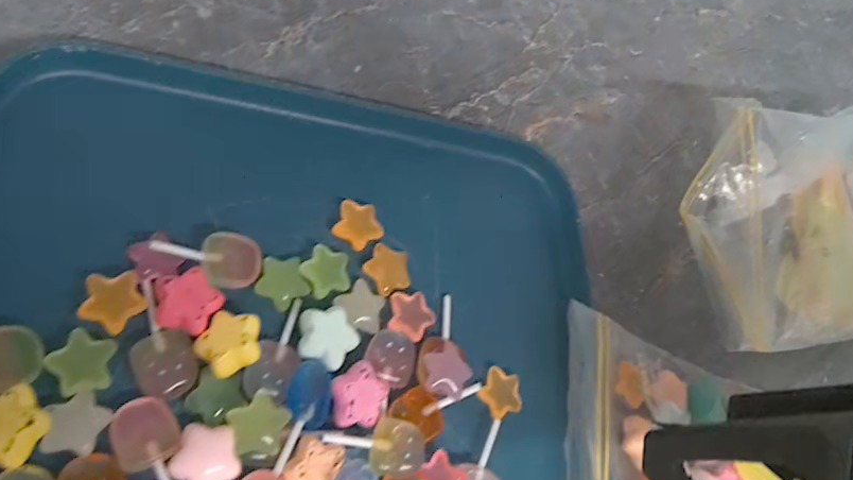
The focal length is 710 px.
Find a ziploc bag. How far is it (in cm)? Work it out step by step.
Location: (797, 281)
Edges: (767, 109), (827, 342)
Span in the image = sqrt((827 - 767)^2 + (342 - 109)^2) = 241 px
True span ≈ 13.0 cm
Distance from the camera = focal length * true span / span in the image = 710 * 13.0 / 241 = 38.3 cm
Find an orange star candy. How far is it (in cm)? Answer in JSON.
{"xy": [359, 228], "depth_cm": 31.3}
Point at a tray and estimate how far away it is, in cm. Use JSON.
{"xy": [118, 144], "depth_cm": 28.1}
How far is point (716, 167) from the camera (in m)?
0.429
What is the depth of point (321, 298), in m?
0.296
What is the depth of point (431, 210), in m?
0.342
